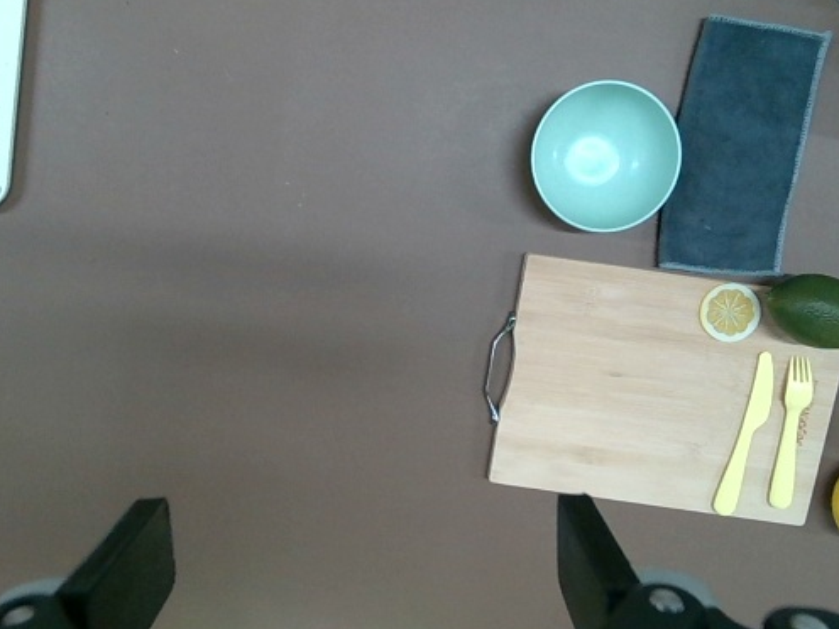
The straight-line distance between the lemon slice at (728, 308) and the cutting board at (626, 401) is 13 centimetres.
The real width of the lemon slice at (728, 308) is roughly 6 centimetres.
